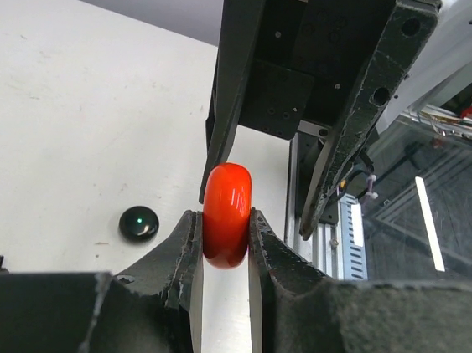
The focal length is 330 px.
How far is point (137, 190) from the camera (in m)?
0.455
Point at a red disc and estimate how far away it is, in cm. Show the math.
Pixel: (228, 191)
Opposite edges: (227, 163), (227, 268)
Span in the image = 268 - 163 = 105 px
True span: about 4.5 cm
Depth = focal length * true span / span in the image = 330 * 4.5 / 105 = 14.1 cm
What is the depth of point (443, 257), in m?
0.538
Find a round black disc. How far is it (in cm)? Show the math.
Pixel: (138, 221)
Opposite edges: (119, 224), (158, 224)
Span in the image = 158 - 119 = 39 px
True span: about 4.8 cm
Depth = focal length * true span / span in the image = 330 * 4.8 / 39 = 40.6 cm
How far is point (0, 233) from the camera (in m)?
0.374
